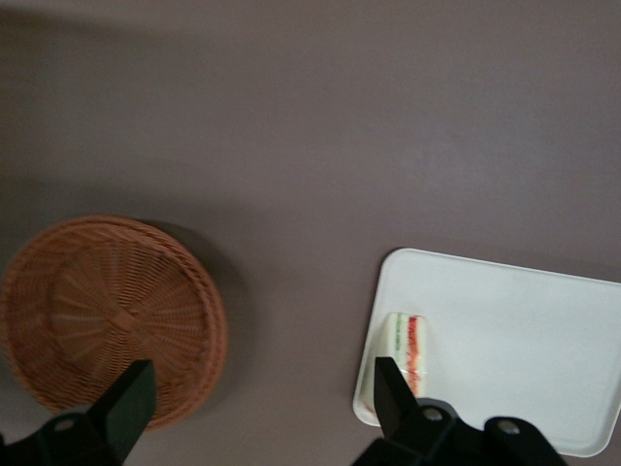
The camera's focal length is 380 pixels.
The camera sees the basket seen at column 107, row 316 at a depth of five hundred fourteen millimetres.
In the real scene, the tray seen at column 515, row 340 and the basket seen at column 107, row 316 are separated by five hundred sixty-seven millimetres, point to point.
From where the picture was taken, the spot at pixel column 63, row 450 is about eighty-eight millimetres away.
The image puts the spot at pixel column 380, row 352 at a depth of five hundred twenty-eight millimetres.
